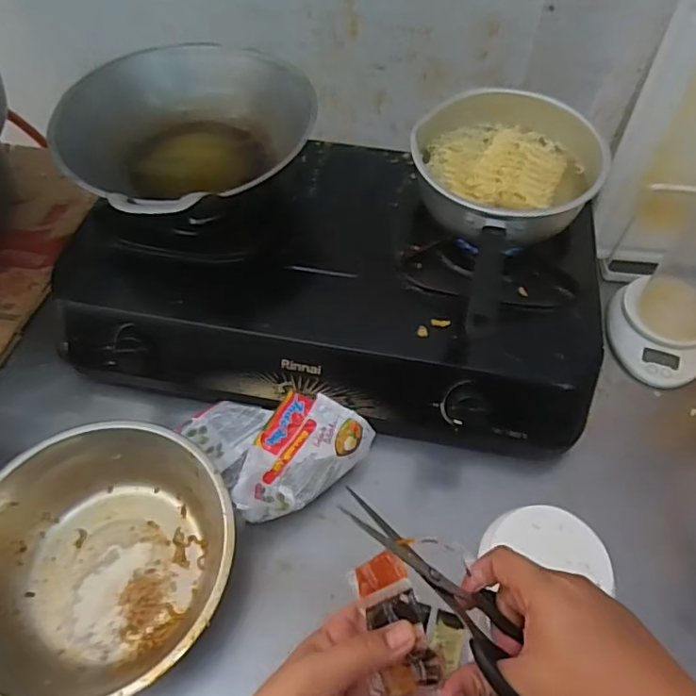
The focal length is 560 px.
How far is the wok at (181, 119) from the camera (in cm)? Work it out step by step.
Endpoints: (57, 164), (310, 84)
Actual size ~ 29.1 cm
Size in the image = sqrt((310 - 57)**2 + (164 - 84)**2) = 265 px
Distance from the camera = focal length * actual size / size in the image = 560 * 29.1 / 265 = 61.5 cm
